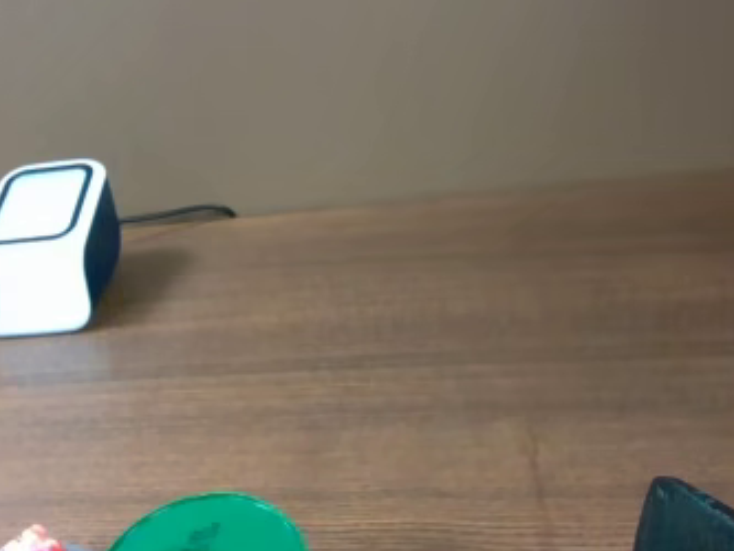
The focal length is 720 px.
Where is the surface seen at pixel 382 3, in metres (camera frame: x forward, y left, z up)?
(0.550, -0.011, 0.211)

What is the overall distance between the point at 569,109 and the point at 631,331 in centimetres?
23.2

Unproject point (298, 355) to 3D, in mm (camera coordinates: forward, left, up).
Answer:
(444, 43, -50)

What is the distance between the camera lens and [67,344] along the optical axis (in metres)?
0.476

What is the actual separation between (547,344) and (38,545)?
29.1cm

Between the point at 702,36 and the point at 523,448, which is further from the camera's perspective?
the point at 702,36

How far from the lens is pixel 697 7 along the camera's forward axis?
0.559 metres

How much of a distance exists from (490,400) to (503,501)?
0.071 meters

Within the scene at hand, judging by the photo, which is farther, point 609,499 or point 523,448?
point 523,448

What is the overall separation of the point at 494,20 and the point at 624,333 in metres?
0.267

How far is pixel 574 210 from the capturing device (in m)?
0.588

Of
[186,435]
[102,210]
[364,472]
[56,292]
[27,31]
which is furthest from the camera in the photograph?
[27,31]

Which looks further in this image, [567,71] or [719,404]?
[567,71]

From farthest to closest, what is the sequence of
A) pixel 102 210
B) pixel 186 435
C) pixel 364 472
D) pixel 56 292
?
pixel 102 210 → pixel 56 292 → pixel 186 435 → pixel 364 472

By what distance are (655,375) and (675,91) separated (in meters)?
0.291

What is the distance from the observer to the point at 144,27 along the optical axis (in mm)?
554

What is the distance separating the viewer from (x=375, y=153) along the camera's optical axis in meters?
0.612

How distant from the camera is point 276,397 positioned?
409mm

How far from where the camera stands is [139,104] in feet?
1.922

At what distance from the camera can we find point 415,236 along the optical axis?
1.870ft

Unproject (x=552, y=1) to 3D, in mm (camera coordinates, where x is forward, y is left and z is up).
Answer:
(553, -140, 210)

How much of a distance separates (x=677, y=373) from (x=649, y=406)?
0.034m

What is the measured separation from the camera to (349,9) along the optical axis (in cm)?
55.2
